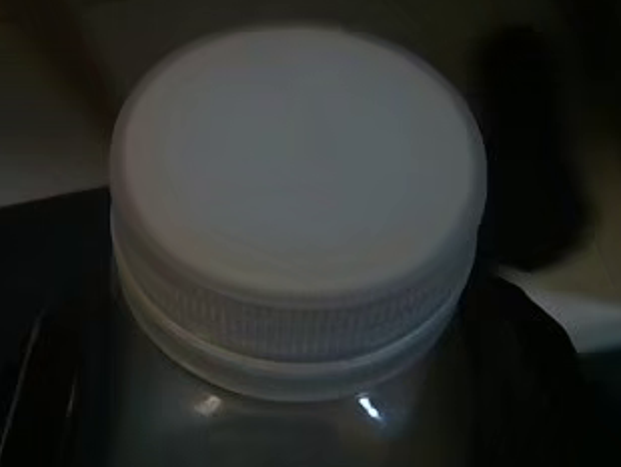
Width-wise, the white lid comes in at 34 millimetres.
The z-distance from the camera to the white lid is 76 millimetres.
